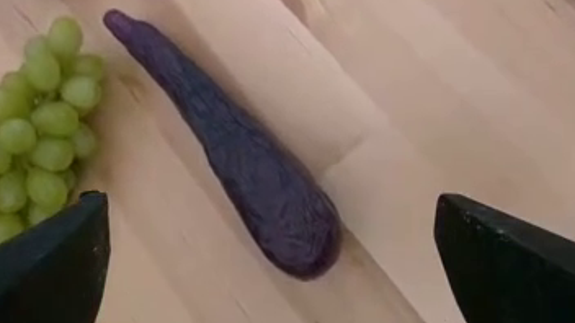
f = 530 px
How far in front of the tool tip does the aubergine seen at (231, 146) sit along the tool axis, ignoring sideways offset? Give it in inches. Approximately 5 inches.
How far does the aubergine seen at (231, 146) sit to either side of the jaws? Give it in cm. Something like 1 centimetre to the left.
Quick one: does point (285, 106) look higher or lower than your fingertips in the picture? In the picture, point (285, 106) appears higher than the fingertips.
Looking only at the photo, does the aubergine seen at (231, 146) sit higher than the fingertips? Yes.
